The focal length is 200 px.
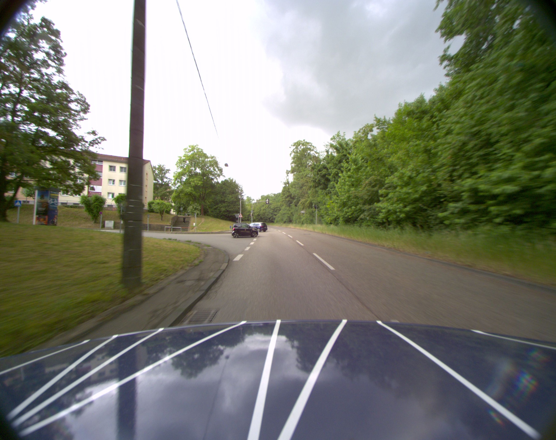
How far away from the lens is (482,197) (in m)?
5.85

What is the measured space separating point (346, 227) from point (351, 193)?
2.44 metres

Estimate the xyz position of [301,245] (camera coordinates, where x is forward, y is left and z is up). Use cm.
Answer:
(1266, -147, -152)

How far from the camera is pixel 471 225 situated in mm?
6156

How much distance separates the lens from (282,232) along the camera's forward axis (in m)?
26.5

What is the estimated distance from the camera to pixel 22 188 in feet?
40.9

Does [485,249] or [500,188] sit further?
[500,188]

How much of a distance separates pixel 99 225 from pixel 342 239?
128ft

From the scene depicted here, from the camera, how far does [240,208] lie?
194ft

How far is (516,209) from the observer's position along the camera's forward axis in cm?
555

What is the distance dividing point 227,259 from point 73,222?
38.2 meters

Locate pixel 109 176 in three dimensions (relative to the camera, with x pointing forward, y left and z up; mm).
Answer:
(39312, 34079, 9132)

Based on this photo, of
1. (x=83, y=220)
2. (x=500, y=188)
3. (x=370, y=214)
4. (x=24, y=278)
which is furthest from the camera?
(x=83, y=220)

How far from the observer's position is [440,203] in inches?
320

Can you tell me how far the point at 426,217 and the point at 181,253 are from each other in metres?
10.8

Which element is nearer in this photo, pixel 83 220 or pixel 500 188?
pixel 500 188

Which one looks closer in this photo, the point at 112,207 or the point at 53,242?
the point at 53,242

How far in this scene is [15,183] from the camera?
12028 millimetres

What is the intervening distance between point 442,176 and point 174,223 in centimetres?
4495

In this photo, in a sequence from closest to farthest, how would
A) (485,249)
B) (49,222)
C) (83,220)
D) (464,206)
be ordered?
1. (485,249)
2. (464,206)
3. (49,222)
4. (83,220)

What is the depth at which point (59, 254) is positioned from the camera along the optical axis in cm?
563

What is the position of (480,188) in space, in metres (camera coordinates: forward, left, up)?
(5.48, -5.65, 0.94)

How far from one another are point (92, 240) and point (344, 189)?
15.4 meters
